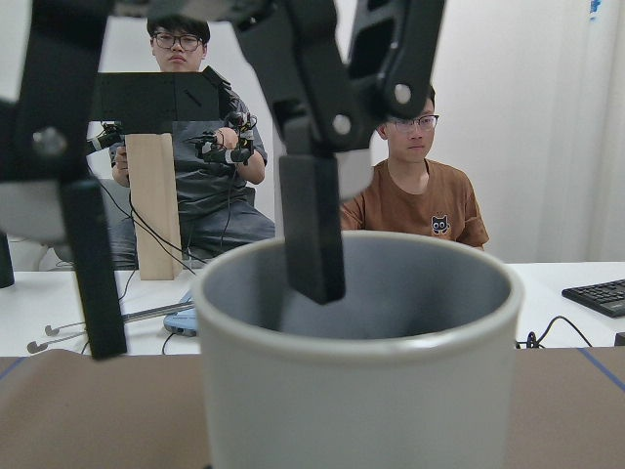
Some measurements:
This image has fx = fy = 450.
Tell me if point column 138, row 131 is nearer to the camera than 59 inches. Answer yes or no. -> Yes
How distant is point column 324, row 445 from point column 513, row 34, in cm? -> Approximately 270.4 centimeters.
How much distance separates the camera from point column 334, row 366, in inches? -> Estimated at 3.4 inches.
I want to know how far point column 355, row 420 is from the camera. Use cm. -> That's 8.9 centimeters.
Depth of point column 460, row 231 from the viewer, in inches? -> It's 60.3 inches away.
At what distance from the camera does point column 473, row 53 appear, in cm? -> It's 237.9 centimeters away.
